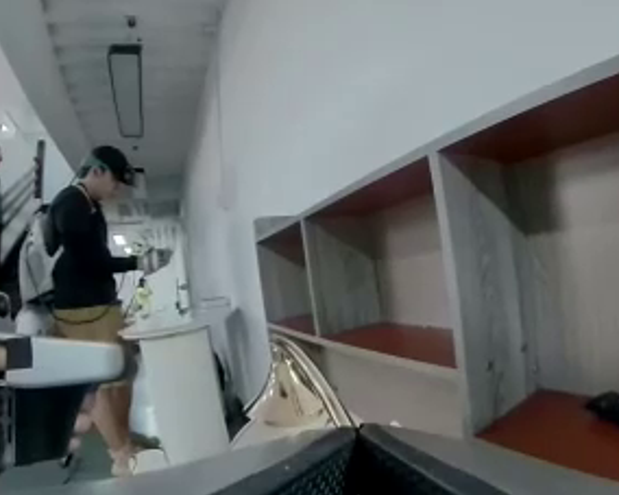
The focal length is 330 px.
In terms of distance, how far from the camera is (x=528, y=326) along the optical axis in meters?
0.32

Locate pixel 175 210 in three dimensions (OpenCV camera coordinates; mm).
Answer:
(-1678, -462, 4088)

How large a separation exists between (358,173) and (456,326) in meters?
0.44

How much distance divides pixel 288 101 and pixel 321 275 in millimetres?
641

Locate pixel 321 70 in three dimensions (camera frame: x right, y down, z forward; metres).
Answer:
(0.019, -0.444, 0.781)

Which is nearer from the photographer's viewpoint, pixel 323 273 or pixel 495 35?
pixel 495 35

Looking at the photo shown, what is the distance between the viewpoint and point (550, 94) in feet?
0.59

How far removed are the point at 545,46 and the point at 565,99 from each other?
192 millimetres

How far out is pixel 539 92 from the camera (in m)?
0.19

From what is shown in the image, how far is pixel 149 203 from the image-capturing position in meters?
3.99

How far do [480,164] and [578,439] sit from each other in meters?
0.29

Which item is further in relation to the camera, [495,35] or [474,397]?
[495,35]

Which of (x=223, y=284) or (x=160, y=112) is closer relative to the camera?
(x=223, y=284)

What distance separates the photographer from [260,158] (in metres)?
1.25

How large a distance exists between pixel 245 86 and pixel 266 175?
21.80 inches

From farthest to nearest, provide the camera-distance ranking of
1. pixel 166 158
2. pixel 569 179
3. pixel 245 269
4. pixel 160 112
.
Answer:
pixel 166 158
pixel 160 112
pixel 245 269
pixel 569 179

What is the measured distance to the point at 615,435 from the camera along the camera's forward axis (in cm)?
18.3

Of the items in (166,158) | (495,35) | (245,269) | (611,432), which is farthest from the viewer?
(166,158)

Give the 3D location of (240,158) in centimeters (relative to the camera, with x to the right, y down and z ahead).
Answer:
(-32.4, -41.4, 152.7)

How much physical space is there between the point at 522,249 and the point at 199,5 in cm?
252.5

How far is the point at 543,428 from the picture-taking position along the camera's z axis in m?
0.24

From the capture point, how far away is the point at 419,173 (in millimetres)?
362

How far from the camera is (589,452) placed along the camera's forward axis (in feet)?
0.59
